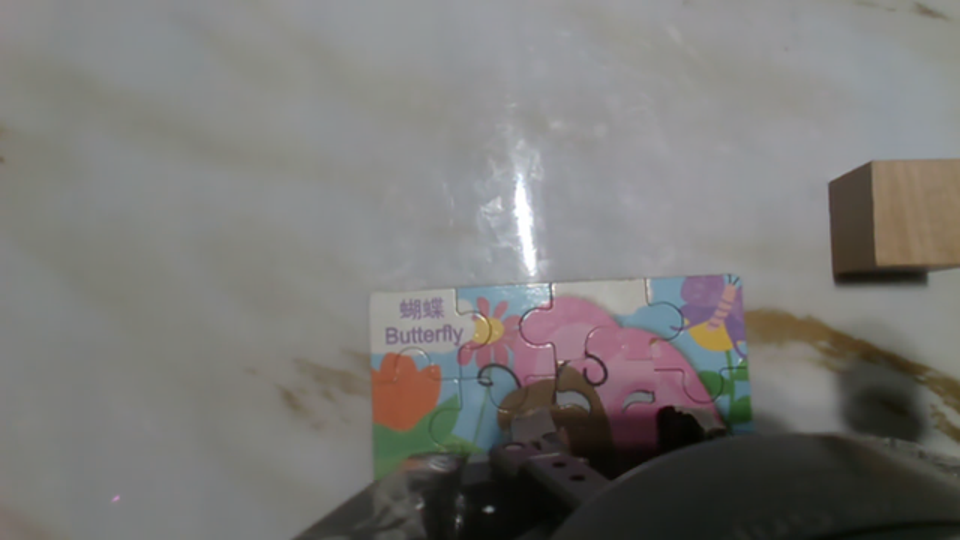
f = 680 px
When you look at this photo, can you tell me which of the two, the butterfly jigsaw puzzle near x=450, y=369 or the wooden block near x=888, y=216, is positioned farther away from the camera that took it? The butterfly jigsaw puzzle
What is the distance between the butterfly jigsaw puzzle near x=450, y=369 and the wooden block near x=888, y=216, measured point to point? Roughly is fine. About 14 centimeters
